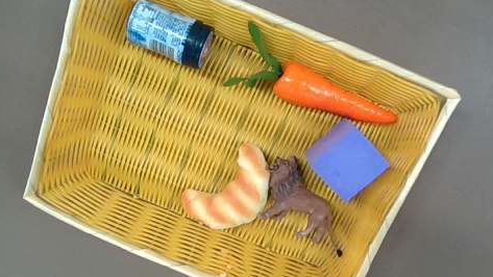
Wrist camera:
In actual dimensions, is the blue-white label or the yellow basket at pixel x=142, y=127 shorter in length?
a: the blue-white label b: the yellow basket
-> a
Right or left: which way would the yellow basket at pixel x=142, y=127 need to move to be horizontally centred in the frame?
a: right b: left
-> a
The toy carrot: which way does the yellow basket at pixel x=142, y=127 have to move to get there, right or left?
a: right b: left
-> a
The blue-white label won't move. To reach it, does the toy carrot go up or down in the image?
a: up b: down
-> a
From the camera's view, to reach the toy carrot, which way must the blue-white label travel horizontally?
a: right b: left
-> a
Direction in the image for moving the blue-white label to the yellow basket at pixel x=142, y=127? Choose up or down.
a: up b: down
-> b
